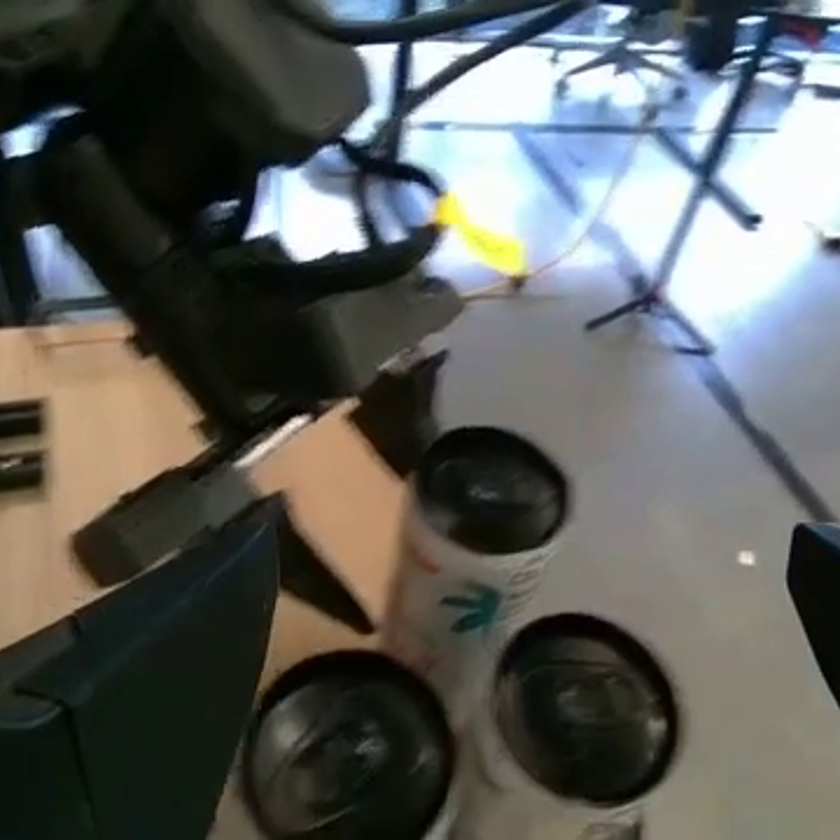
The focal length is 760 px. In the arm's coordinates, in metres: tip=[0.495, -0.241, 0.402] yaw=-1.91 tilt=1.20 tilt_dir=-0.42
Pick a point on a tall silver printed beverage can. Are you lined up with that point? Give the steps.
Tall silver printed beverage can: pixel (491, 488)
Going straight down, the gripper lands at: (444, 813)
Error right in the image ≈ 0.011 m
Error up in the image ≈ 0.099 m
Image right, in the arm's axes = (cos(yaw), sin(yaw)) = (cos(-1.91), sin(-1.91)) = (-0.333, -0.943)
Image up, in the arm's axes = (-sin(yaw), cos(yaw)) = (0.943, -0.333)
Move = error right × image right + error up × image up = 0.011 × (-0.333, -0.943) + 0.099 × (0.943, -0.333) = (0.090, -0.043) m
New position = tip + move = (0.495, -0.241) + (0.090, -0.043) = (0.585, -0.284) m
Distance to move = √(0.090² + (-0.043)²) = 0.100 m
Lined up (within 0.02 m)? 0.100 ≥ 0.02, so no
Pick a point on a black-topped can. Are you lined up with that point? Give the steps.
Black-topped can: pixel (351, 747)
Going straight down, the gripper lands at: (444, 813)
Error right in the image ≈ -0.024 m
Error up in the image ≈ 0.013 m
Image right, in the arm's axes = (cos(yaw), sin(yaw)) = (cos(-1.91), sin(-1.91)) = (-0.333, -0.943)
Image up, in the arm's axes = (-sin(yaw), cos(yaw)) = (0.943, -0.333)
Move = error right × image right + error up × image up = -0.024 × (-0.333, -0.943) + 0.013 × (0.943, -0.333) = (0.020, 0.018) m
New position = tip + move = (0.495, -0.241) + (0.020, 0.018) = (0.515, -0.223) m
Distance to move = √(0.020² + 0.018²) = 0.027 m
Lined up (within 0.02 m)? 0.027 ≥ 0.02, so no
